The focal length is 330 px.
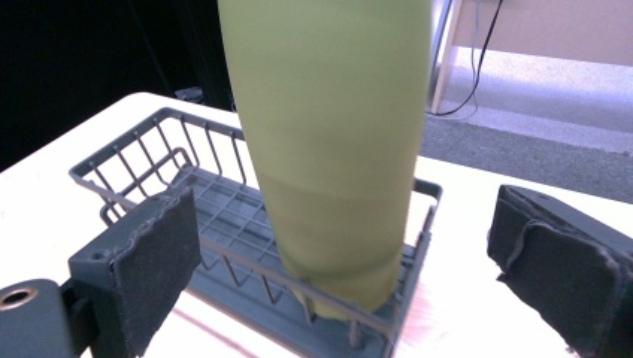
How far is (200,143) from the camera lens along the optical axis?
0.400m

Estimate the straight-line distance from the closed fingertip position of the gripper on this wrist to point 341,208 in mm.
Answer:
14

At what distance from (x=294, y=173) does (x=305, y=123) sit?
23 millimetres

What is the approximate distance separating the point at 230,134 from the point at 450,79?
1.454 metres

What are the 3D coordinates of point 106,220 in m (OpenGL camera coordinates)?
(-0.163, -0.032, -0.252)

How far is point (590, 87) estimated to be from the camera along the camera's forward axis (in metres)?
1.246

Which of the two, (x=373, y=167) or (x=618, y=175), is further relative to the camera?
(x=618, y=175)

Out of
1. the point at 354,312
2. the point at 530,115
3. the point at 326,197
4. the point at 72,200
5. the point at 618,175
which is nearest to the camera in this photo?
the point at 326,197

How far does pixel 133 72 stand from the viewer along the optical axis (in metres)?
1.213

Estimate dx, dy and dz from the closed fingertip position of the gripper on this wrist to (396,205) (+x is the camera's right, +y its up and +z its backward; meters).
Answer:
(0.025, -0.004, -0.023)

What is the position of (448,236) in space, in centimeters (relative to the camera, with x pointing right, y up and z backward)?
(11.6, -5.1, -28.3)

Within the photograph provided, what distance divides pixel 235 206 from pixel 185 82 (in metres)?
1.413

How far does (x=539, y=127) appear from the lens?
55.79 inches

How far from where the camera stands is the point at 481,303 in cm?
24.0

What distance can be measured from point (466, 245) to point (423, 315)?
0.077 m

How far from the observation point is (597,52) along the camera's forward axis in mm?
1173

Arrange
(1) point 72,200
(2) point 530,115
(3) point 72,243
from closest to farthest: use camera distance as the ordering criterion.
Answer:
1. (3) point 72,243
2. (1) point 72,200
3. (2) point 530,115

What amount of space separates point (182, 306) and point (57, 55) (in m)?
1.078

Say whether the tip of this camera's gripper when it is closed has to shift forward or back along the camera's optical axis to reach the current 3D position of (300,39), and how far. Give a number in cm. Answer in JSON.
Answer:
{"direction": "back", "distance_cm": 2.3}

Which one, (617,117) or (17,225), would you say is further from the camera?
(617,117)

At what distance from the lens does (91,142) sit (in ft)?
1.404

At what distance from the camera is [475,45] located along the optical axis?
1325 mm

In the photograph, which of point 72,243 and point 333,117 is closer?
point 333,117

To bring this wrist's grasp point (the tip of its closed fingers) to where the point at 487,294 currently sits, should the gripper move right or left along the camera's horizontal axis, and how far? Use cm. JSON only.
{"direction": "right", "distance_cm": 12.1}

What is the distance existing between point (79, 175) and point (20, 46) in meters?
0.978

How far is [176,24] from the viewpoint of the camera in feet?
4.483

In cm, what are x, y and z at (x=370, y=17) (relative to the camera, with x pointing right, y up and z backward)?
(1.5, 4.3, -8.5)
